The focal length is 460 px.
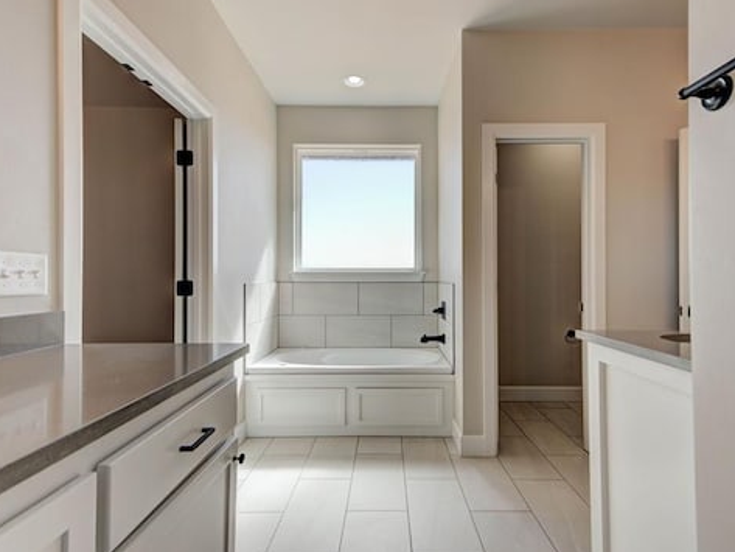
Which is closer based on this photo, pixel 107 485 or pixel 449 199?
pixel 107 485

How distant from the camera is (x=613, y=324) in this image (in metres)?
2.81

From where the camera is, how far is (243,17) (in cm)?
280

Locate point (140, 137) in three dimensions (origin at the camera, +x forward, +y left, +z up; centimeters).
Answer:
(311, 149, 91)

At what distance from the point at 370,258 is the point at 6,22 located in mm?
3191

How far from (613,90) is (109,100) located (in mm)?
3254

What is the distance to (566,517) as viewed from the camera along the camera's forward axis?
203 cm

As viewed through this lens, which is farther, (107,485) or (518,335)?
(518,335)

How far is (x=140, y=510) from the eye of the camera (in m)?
0.74

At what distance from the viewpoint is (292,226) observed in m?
4.19

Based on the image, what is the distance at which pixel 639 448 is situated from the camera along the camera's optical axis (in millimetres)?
1224

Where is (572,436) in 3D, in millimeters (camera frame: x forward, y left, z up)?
(3142, -1455, -1133)

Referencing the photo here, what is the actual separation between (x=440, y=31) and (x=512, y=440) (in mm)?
2735

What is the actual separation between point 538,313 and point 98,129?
373 centimetres

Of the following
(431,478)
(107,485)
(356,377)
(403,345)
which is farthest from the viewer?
(403,345)

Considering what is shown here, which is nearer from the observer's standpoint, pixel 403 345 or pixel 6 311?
pixel 6 311

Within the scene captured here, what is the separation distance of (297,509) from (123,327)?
1747 mm

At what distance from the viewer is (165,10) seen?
207cm

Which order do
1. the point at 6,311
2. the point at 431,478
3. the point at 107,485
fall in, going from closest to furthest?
1. the point at 107,485
2. the point at 6,311
3. the point at 431,478

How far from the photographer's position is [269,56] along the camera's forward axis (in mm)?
3297

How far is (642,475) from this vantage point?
121cm

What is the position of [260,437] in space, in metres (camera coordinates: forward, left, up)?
(3.17, 0.73, -1.12)

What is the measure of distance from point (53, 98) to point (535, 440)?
3124 millimetres
